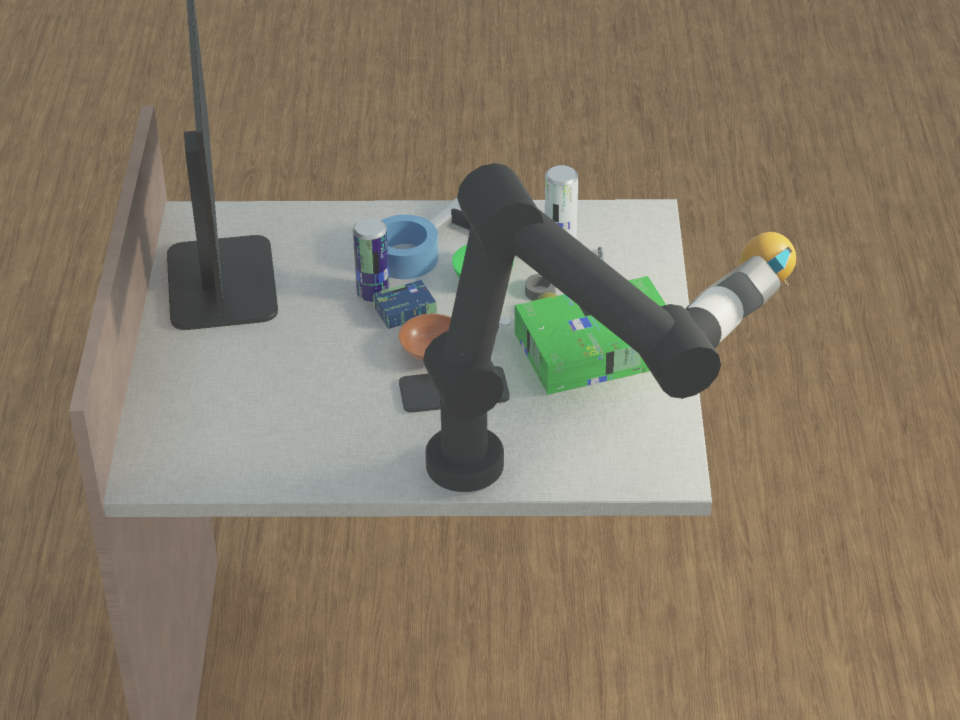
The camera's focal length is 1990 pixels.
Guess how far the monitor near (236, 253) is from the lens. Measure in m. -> 3.25
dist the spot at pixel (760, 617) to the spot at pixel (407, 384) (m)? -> 1.17
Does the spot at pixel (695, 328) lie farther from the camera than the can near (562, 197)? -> no
